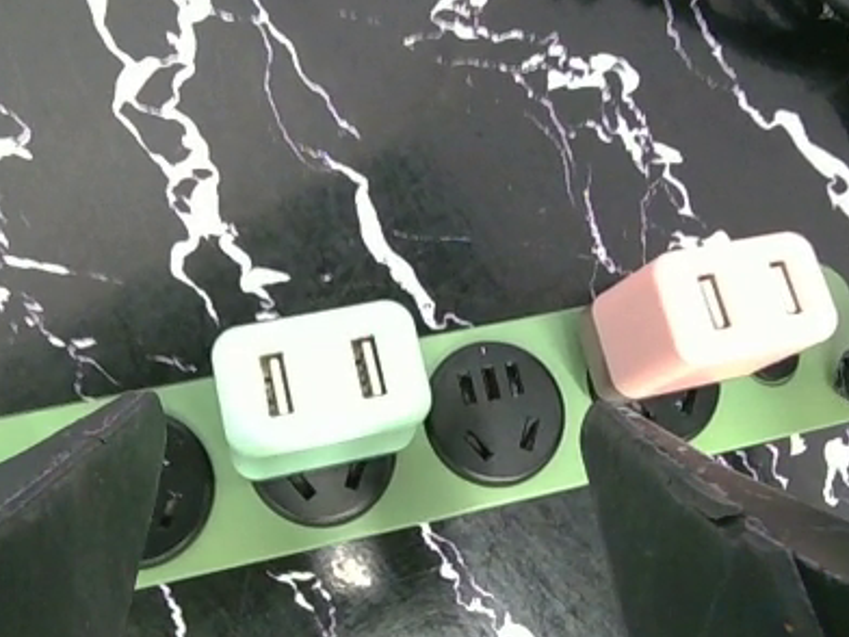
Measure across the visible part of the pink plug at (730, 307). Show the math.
Physical span ≈ 5.5 cm
Edges: (585, 343), (825, 285)
Apparent span = √((825 − 585)² + (343 − 285)²) = 247 px
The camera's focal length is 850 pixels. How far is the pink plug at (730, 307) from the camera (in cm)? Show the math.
Distance = focal length × physical span / apparent span = 850 × 5.5 / 247 = 18.9 cm
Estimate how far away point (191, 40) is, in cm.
25.6
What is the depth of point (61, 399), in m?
0.228
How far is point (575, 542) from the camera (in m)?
0.240
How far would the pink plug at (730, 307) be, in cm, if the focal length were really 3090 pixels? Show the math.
Distance = focal length × physical span / apparent span = 3090 × 5.5 / 247 = 68.8 cm
